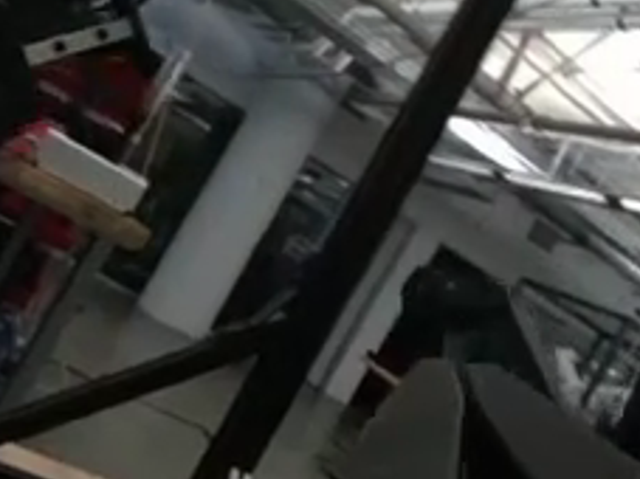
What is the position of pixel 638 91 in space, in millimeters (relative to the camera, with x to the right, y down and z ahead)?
(1789, -829, 5016)

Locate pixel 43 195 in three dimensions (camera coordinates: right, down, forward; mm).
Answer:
(-825, -130, 2808)

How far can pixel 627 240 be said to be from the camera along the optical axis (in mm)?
5234

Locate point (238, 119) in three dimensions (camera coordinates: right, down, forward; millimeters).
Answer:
(-462, -690, 5339)

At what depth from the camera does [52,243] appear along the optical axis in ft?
11.485

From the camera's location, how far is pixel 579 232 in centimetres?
525.2

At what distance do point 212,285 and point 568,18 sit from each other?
244.9 cm

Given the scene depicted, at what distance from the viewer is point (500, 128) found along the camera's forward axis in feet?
17.685

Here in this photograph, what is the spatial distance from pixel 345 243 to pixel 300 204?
15.038ft

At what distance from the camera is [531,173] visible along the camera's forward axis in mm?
5279

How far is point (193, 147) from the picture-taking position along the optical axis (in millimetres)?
5300

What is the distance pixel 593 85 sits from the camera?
5219 mm

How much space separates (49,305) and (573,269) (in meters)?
3.044

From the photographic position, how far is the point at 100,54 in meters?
0.456

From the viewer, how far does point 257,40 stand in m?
5.379
